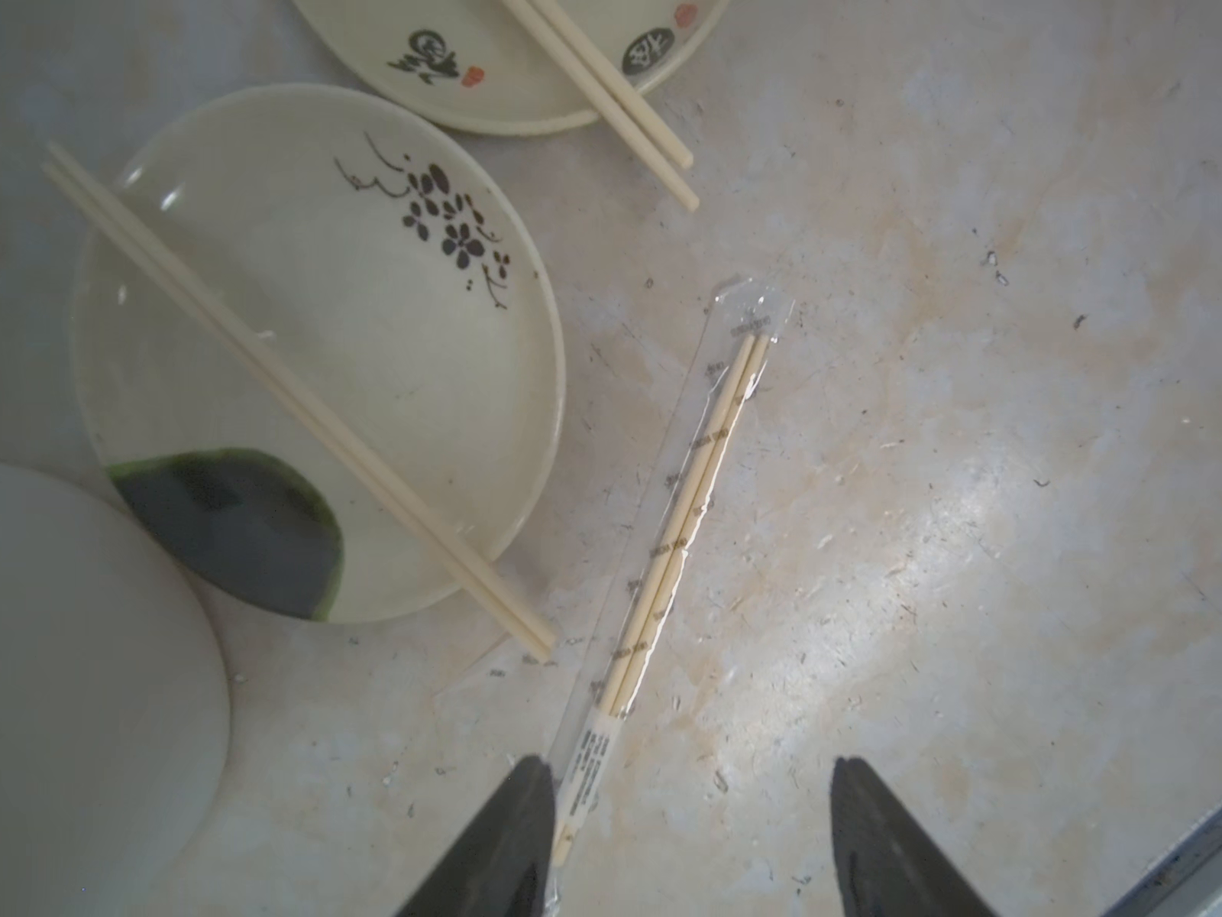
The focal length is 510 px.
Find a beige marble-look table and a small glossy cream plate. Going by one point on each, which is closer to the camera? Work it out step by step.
Beige marble-look table: pixel (1000, 476), depth ≈ 18.0 cm
Small glossy cream plate: pixel (286, 262), depth ≈ 15.8 cm
Depths: 15.8 < 18.0
Answer: small glossy cream plate
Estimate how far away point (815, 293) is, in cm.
17.1
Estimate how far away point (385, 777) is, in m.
0.186
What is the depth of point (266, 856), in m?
0.188
